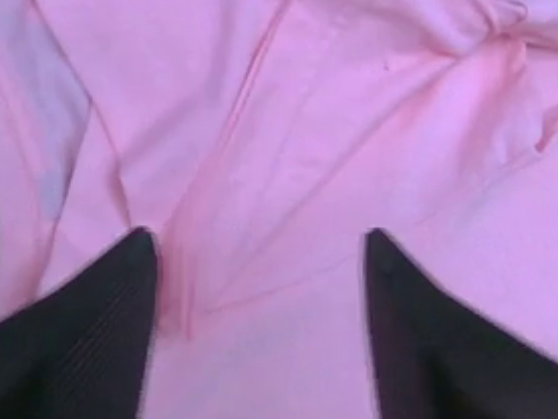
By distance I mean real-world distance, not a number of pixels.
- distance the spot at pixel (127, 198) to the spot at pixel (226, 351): 2.6 in
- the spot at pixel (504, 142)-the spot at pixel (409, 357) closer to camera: the spot at pixel (409, 357)
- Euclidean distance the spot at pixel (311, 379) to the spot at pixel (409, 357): 8.4 in
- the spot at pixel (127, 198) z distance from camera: 11.3 in
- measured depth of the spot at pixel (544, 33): 13.2 in
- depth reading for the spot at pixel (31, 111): 11.0 in
